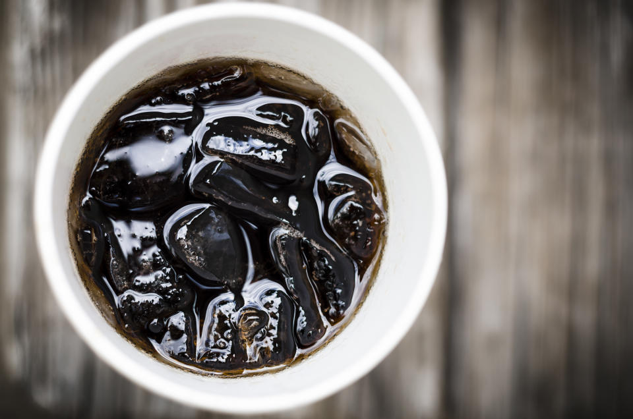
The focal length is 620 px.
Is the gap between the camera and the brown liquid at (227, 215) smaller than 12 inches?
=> yes
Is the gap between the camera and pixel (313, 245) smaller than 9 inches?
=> yes
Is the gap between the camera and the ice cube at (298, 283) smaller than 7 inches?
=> yes
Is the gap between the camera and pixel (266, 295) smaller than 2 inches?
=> no
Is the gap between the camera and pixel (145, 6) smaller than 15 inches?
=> yes
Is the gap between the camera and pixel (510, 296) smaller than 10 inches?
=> yes
